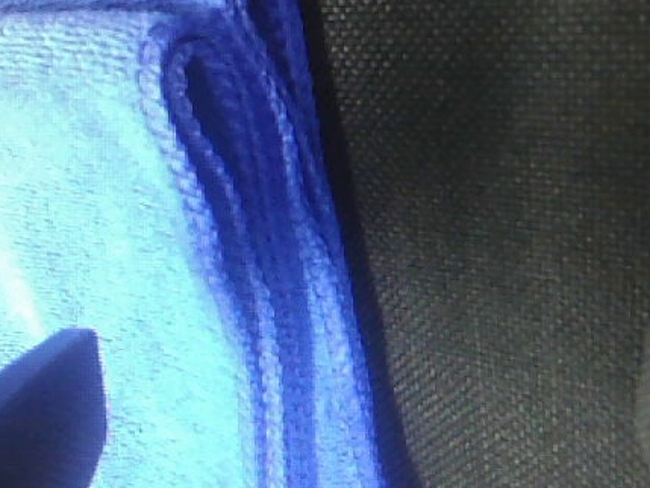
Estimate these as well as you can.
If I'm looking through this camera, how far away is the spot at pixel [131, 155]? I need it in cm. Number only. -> 12.3
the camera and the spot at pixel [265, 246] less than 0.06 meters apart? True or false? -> False.
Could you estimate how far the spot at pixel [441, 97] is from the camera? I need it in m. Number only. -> 0.114
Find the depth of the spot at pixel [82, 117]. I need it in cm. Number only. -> 12.6
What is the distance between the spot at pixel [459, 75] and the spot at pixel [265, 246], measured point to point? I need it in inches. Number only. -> 1.7
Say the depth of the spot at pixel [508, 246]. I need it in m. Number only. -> 0.119
